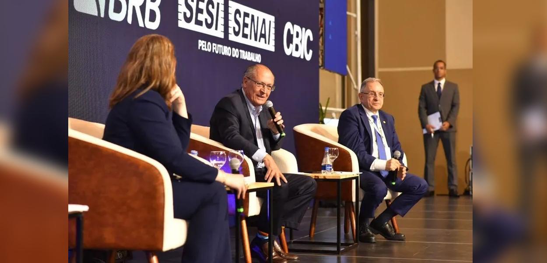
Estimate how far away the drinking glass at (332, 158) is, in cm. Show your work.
Edges: (333, 147), (333, 171)
Physical size ≈ 16.2 cm
Size in pixels = 171 − 147 = 24 px
Focal length ≈ 640 px
Distance = focal length × physical size / size in pixels = 640 × 16.2 / 24 = 432.0 cm
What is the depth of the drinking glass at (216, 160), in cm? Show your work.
Edges: (218, 150), (218, 169)
Physical size ≈ 9.1 cm
Size in pixels = 169 − 150 = 19 px
Distance = focal length × physical size / size in pixels = 640 × 9.1 / 19 = 306.5 cm
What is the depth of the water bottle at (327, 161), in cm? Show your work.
Edges: (327, 147), (327, 173)
Physical size ≈ 17.7 cm
Size in pixels = 173 − 147 = 26 px
Distance = focal length × physical size / size in pixels = 640 × 17.7 / 26 = 435.7 cm
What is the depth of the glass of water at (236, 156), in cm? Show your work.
Edges: (228, 157), (243, 158)
Physical size ≈ 8.1 cm
Size in pixels = √((243 − 228)² + (158 − 157)²) = 15 px
Distance = focal length × physical size / size in pixels = 640 × 8.1 / 15 = 345.6 cm
